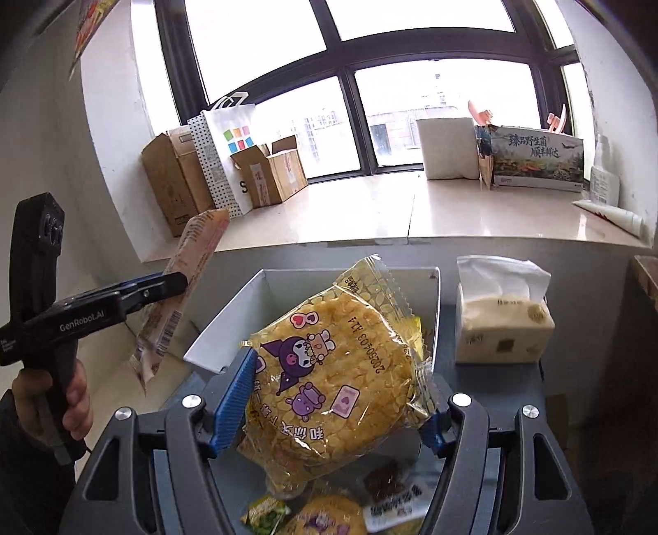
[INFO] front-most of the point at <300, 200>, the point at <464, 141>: the point at <464, 141>
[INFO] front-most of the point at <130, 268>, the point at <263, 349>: the point at <263, 349>
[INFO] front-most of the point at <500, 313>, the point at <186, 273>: the point at <186, 273>
